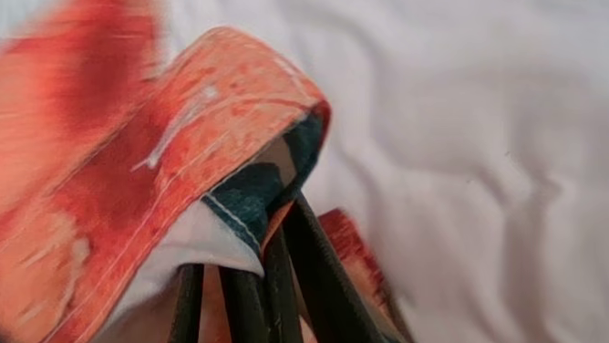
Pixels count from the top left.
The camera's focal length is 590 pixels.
**Question:** Is point 149,1 located more distant from the camera compared to point 437,184?
**Answer:** Yes

**Question:** If you measured straight from point 165,36 to point 544,233 with a ruler, what would you get?
**Answer:** 9.0in

**Question:** How far is point 386,274 from me, looking through this camera?
**Answer:** 11.2in

**Question:** How far away does point 454,313 sit from the point where this was shot?
**Answer:** 10.5in

**Question:** Distance from point 386,274 to point 149,1?
**Answer:** 8.5in

